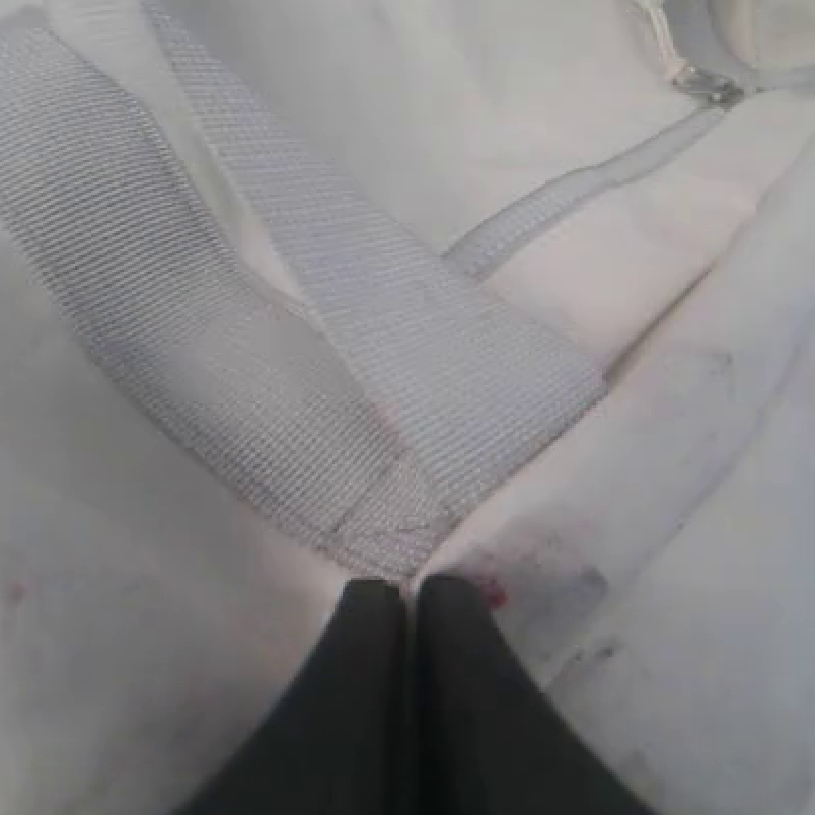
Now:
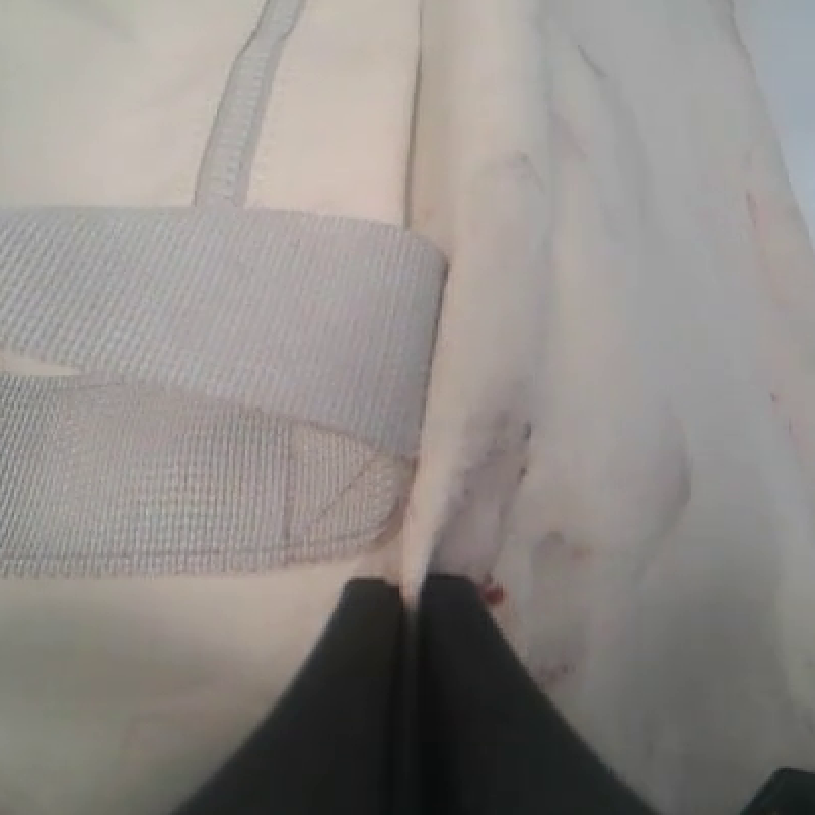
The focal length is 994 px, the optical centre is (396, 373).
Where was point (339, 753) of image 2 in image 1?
on the gripper
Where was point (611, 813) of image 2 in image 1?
on the gripper
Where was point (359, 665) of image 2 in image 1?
on the gripper
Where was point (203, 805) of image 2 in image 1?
on the gripper
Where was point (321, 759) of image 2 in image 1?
on the gripper
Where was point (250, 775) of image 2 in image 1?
on the gripper
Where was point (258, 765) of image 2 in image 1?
on the gripper
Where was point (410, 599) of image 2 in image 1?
on the gripper
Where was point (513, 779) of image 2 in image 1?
on the gripper
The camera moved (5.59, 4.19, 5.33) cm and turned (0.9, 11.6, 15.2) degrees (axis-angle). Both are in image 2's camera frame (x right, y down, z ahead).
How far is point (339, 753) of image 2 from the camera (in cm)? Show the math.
Same point in image 1: it moves with the camera, so can't triangulate
Depth ≈ 7.8 cm
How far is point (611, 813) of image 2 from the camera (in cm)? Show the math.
Same point in image 1: it moves with the camera, so can't triangulate
Depth ≈ 7.1 cm
